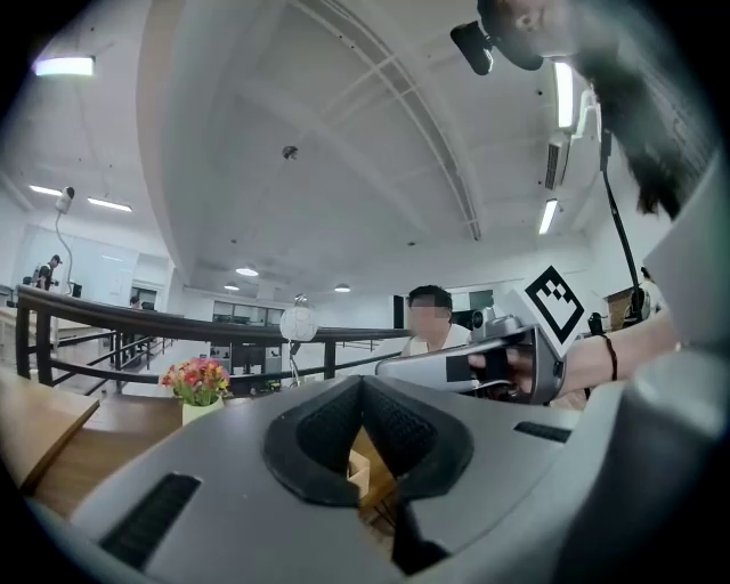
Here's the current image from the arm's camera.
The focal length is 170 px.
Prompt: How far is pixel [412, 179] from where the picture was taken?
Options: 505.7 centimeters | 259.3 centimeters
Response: 259.3 centimeters

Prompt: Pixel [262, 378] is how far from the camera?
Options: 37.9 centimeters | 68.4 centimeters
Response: 68.4 centimeters

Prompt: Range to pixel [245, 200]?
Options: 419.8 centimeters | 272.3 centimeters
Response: 272.3 centimeters

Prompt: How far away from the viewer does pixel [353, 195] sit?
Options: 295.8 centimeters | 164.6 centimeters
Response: 295.8 centimeters

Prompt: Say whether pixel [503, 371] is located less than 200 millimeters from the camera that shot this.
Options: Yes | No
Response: Yes

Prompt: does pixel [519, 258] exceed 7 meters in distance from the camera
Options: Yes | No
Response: No

